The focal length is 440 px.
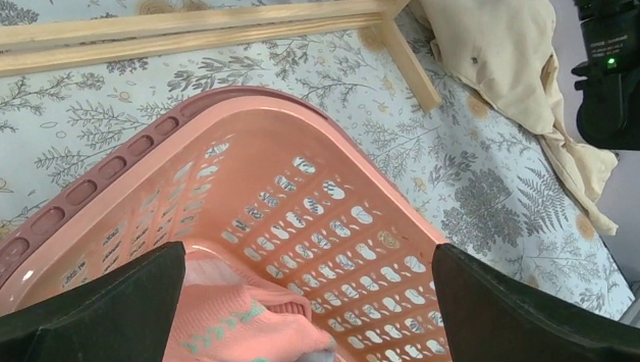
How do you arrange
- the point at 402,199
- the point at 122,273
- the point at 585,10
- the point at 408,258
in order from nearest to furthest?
the point at 122,273
the point at 402,199
the point at 408,258
the point at 585,10

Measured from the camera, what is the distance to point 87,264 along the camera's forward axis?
0.581ft

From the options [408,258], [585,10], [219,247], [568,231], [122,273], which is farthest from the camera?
[568,231]

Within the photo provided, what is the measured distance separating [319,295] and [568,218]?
46.3cm

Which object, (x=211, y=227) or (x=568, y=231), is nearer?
(x=211, y=227)

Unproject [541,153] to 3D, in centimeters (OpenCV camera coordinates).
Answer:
(33.2, -4.1, 65.7)

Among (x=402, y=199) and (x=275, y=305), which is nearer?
(x=402, y=199)

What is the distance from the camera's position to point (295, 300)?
12.16 inches

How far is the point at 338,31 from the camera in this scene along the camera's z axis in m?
0.539

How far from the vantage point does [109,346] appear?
9.3 cm

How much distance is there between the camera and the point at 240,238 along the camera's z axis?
327 mm

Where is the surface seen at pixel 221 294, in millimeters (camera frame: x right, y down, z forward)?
(-51, 58, 223)

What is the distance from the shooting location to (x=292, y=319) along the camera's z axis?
26.5 centimetres

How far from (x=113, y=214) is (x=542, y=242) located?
1.823 ft

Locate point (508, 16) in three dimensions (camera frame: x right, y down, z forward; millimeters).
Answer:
(249, -217, 586)

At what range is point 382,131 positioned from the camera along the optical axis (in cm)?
50.6

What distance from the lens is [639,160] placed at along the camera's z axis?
0.655 meters

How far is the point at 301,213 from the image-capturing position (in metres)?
0.277

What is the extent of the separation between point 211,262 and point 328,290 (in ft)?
0.295

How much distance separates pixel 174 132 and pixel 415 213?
13.2 centimetres

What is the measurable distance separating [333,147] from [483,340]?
14.1 centimetres

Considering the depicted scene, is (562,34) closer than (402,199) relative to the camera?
No

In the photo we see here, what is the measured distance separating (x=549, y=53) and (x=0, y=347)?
29.96 inches
